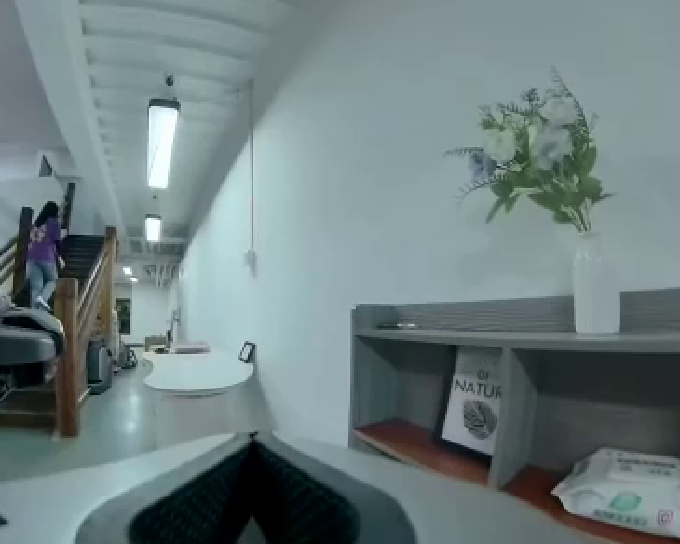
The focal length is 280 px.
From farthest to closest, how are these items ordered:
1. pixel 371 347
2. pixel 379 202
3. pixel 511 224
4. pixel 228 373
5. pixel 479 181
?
pixel 228 373 > pixel 379 202 > pixel 371 347 > pixel 511 224 > pixel 479 181

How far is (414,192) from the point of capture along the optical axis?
2.191 feet

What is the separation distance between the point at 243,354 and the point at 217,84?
71.39 inches

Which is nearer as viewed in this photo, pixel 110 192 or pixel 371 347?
pixel 371 347

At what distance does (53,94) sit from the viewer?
37.09 inches

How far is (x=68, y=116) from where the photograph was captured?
1152 mm

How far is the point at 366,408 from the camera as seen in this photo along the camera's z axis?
1.931ft

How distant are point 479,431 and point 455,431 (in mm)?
47

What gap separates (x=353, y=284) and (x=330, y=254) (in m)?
0.151

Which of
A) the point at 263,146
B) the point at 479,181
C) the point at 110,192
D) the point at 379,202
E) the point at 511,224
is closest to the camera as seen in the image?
the point at 479,181

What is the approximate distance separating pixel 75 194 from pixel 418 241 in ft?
20.842

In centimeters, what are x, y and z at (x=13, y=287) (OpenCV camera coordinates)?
(-422.3, 13.1, 210.3)

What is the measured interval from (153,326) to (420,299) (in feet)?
14.895

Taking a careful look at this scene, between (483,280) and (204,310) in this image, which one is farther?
(204,310)

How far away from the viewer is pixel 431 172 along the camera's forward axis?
0.630 m

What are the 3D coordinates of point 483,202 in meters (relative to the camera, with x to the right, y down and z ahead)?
(0.273, -0.130, 0.532)

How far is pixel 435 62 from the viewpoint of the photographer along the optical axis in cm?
60.3

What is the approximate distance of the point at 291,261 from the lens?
1143 mm

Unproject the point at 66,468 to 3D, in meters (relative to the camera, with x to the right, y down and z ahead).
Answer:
(-1.593, 1.241, 0.938)

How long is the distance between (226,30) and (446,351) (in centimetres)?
188.3

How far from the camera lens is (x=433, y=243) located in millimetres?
622

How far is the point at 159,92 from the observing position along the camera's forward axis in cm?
151.9

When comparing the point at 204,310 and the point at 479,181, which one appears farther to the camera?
the point at 204,310
